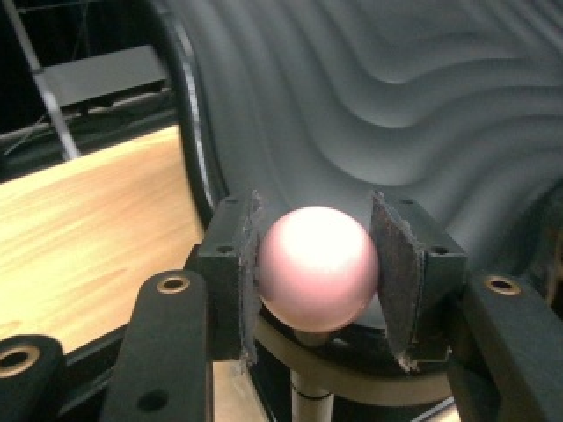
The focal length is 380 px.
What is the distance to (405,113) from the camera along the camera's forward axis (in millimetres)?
191

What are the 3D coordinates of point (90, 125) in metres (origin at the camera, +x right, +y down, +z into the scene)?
(-0.958, -0.428, 1.906)

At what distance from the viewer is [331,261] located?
0.083 metres

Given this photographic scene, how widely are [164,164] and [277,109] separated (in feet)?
0.805

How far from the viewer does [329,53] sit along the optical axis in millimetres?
199

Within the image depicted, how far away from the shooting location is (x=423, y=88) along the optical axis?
0.201m

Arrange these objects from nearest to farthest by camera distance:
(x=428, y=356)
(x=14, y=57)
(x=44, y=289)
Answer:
(x=428, y=356), (x=44, y=289), (x=14, y=57)

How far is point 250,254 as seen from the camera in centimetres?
8.6

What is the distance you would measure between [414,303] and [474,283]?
0.011 meters

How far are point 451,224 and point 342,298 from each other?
10.0 cm

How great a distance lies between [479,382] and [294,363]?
0.051 metres

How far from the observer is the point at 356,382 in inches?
3.70

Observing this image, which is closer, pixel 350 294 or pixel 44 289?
pixel 350 294

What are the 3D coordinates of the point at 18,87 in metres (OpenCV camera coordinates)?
(-1.022, -0.482, 1.469)

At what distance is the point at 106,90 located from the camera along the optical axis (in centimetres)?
157.4

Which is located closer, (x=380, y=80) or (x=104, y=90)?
(x=380, y=80)

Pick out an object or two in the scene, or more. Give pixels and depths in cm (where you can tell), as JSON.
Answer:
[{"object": "black wavy tray", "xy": [451, 97]}, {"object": "smooth pink ball knob", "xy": [315, 268], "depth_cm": 8.2}]

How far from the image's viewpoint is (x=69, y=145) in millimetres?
1504
